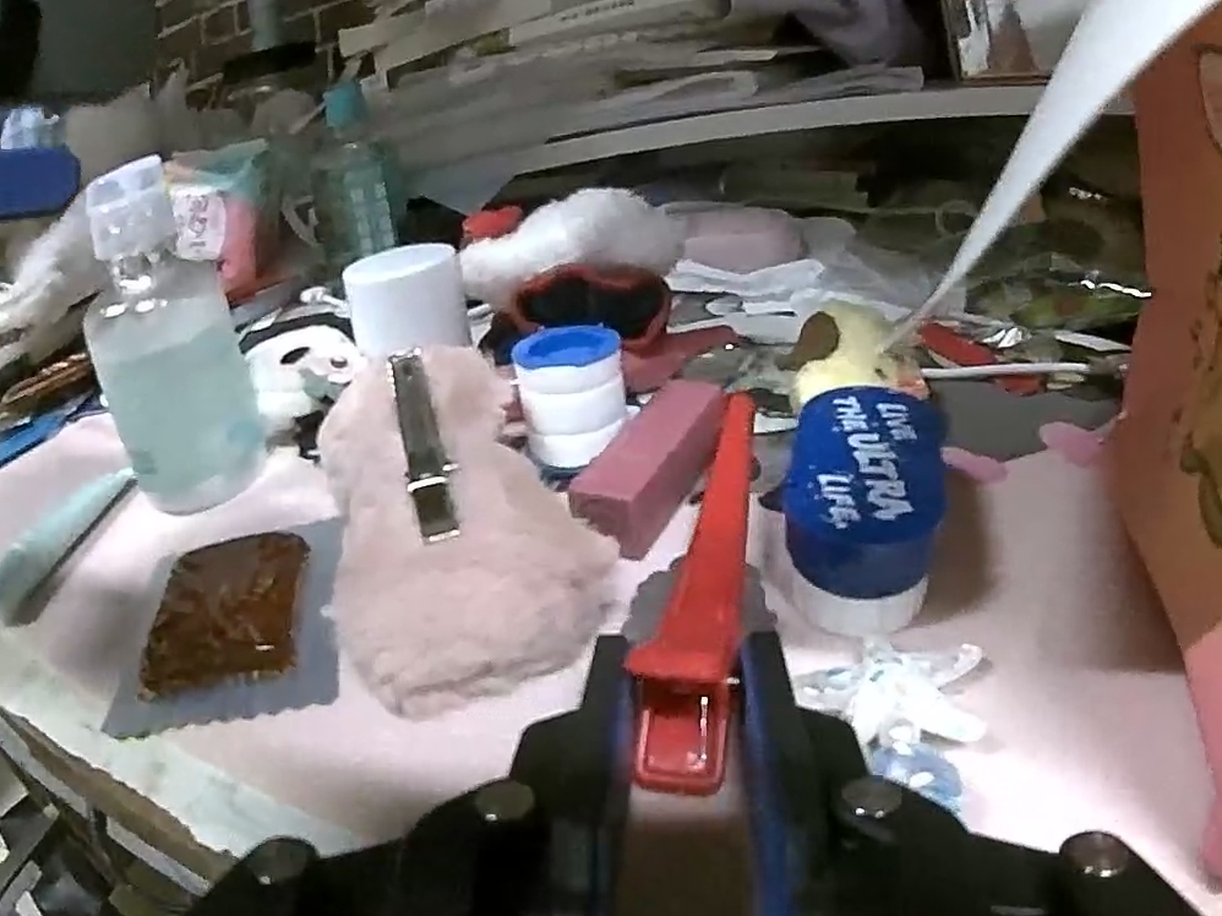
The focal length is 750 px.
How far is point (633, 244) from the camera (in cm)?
22.2
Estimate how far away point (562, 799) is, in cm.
8.0
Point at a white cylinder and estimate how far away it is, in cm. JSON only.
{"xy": [407, 298], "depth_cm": 22.4}
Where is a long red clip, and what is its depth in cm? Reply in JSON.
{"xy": [721, 511], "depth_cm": 15.7}
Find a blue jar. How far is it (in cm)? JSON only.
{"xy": [858, 499], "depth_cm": 14.5}
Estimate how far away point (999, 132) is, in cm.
36.0
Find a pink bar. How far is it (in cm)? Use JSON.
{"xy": [652, 463], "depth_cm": 17.6}
